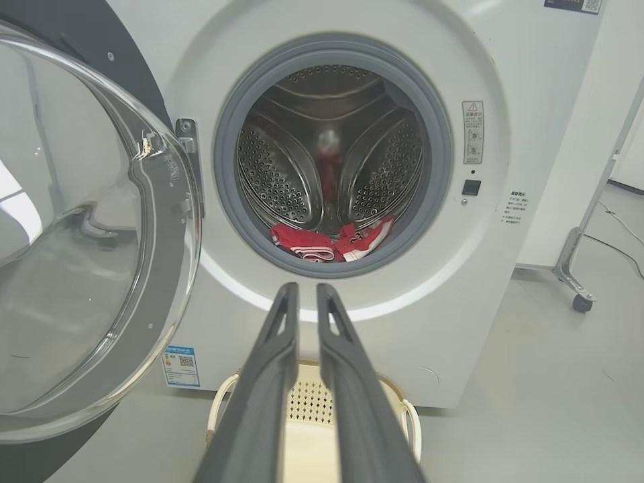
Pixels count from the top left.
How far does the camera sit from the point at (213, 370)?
About 600mm from the camera.
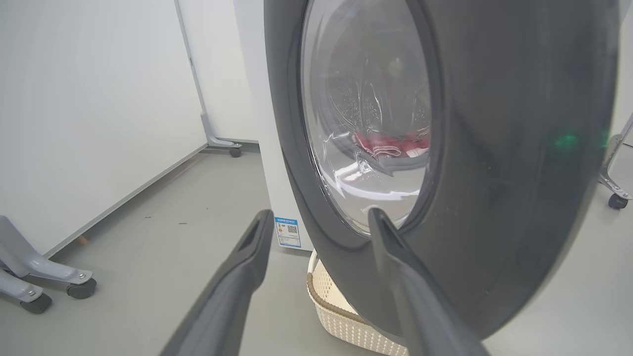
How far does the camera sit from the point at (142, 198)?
About 1022mm from the camera.
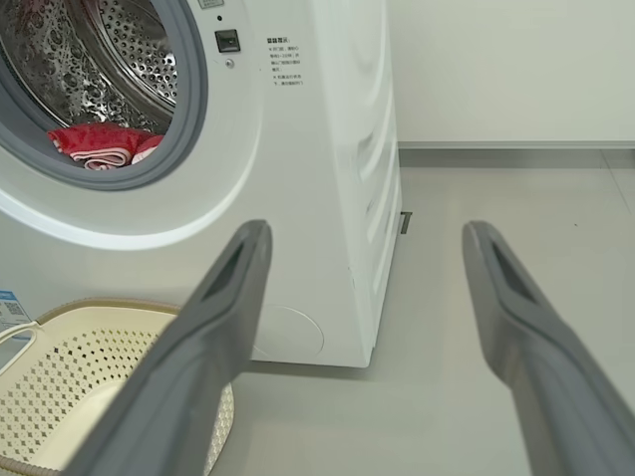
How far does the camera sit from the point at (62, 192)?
About 649mm from the camera.
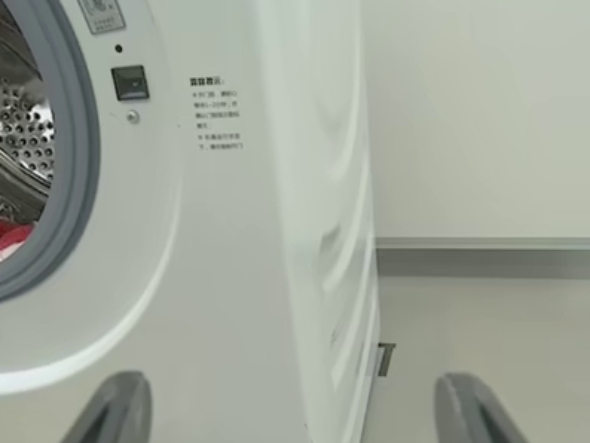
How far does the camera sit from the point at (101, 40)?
About 500mm from the camera.
